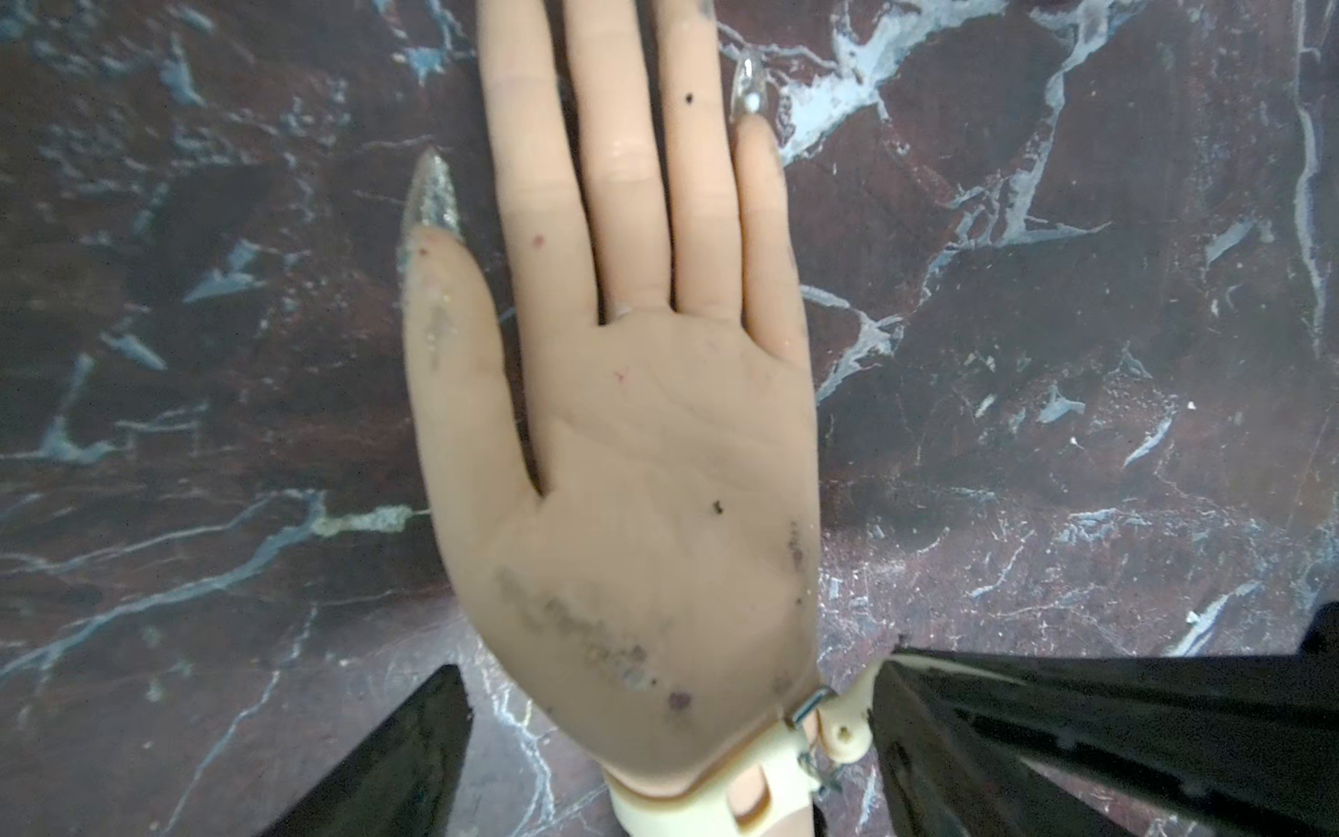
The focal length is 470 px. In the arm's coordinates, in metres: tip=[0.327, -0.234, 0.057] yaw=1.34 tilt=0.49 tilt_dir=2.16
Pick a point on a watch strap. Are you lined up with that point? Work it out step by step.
Watch strap: at (714, 796)
Spot straight below the gripper: (667, 682)
Offset right in the picture ≈ 0.008 m
Offset up in the picture ≈ -0.023 m
Picture right, in the arm's axes = (cos(yaw), sin(yaw)) = (cos(1.34), sin(1.34)) = (0.229, 0.973)
Picture up, in the arm's axes = (-sin(yaw), cos(yaw)) = (-0.973, 0.229)
Move = offset right * picture right + offset up * picture up = 0.008 * (0.229, 0.973) + (-0.023) * (-0.973, 0.229) = (0.024, 0.003) m
Goal = tip + move = (0.327, -0.234) + (0.024, 0.003) = (0.351, -0.231) m
Length of the move = sqrt(0.024^2 + 0.003^2) = 0.024 m
Lined up (within 0.02 m)? 0.024 >= 0.02, so no
